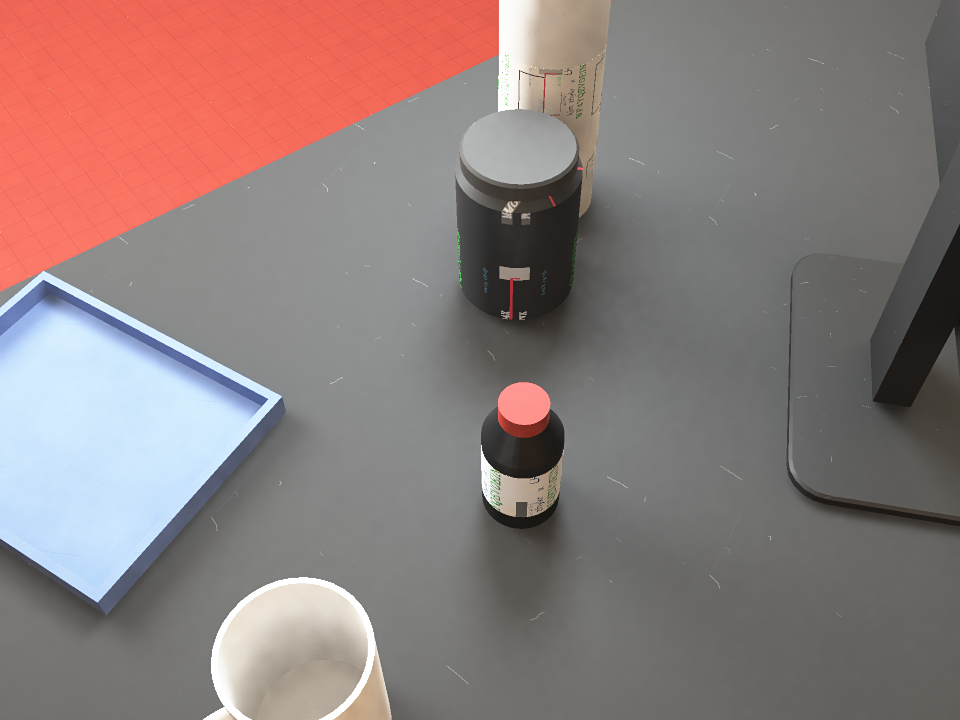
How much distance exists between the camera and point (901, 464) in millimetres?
671

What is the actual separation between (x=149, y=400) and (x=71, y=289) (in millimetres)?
117

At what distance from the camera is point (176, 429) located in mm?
702

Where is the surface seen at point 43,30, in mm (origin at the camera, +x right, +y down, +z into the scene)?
(-915, -691, 2168)

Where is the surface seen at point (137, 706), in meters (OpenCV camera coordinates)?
(-0.195, 0.197, 0.588)

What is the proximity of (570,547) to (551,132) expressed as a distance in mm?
272

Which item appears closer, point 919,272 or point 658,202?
point 919,272

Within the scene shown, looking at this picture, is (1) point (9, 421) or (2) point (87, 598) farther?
(1) point (9, 421)

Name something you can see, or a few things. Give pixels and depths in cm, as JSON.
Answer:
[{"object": "bottle", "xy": [522, 457], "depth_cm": 59.8}, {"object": "jar", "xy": [517, 212], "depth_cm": 67.1}]

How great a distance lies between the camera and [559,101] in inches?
28.55

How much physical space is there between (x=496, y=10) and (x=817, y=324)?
1.631 m

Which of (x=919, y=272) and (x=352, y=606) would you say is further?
(x=919, y=272)

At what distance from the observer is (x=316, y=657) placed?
0.597 m

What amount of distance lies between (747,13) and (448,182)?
1.212 ft

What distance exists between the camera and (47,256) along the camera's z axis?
69.39 inches

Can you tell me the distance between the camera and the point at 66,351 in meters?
0.745

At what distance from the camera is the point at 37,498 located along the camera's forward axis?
0.670 meters

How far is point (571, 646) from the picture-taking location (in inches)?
23.92
